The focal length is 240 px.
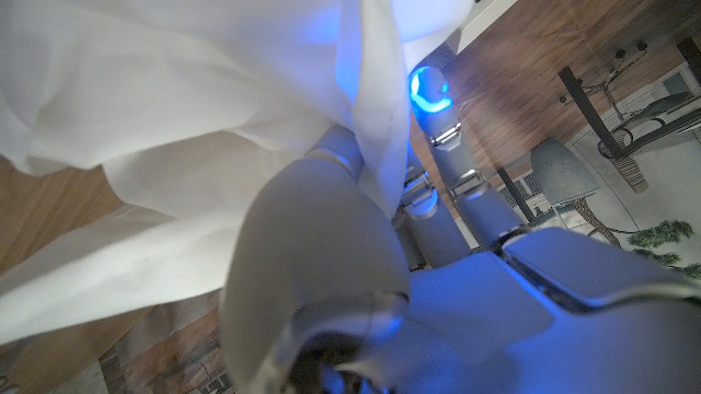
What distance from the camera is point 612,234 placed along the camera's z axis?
42.2 cm

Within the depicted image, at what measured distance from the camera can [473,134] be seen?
1.461ft

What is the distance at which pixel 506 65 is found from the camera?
17.26 inches

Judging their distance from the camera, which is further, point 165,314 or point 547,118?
point 165,314

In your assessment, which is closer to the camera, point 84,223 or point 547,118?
point 84,223

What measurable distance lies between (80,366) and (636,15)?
1441mm

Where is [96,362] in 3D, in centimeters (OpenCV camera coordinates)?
(-79.8, 44.3, 76.1)

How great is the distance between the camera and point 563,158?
1.371 feet

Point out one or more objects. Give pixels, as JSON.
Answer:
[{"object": "white cloth", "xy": [164, 142]}]

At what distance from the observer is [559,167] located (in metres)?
0.421

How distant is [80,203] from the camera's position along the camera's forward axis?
0.242 metres

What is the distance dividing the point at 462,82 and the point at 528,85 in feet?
0.367

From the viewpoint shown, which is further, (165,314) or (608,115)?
(165,314)

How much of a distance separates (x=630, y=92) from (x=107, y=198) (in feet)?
2.474

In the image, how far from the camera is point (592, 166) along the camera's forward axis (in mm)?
416

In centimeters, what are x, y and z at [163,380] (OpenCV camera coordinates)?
(-54.4, 45.6, 70.3)

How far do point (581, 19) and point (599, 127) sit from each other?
168 mm

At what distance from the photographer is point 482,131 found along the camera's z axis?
1.444 feet
